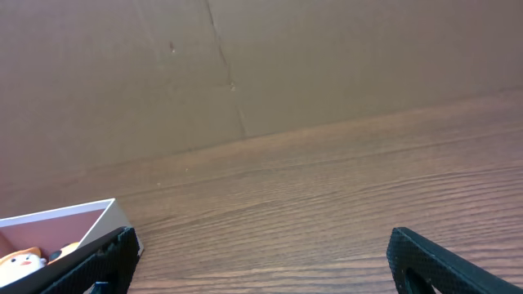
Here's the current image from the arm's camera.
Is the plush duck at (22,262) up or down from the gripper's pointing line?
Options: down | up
down
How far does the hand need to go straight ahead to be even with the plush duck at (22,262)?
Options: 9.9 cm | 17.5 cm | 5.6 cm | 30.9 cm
17.5 cm
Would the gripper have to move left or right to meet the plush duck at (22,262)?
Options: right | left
left
